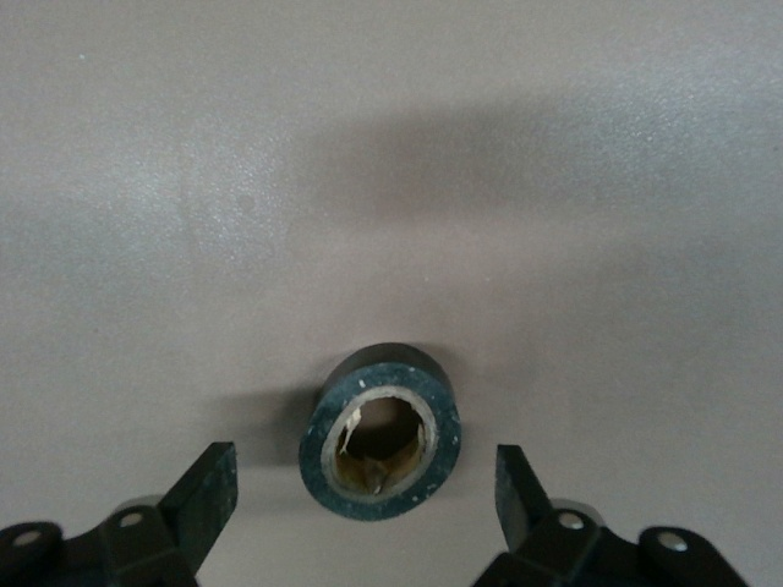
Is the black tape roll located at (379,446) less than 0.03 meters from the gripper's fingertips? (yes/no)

Yes

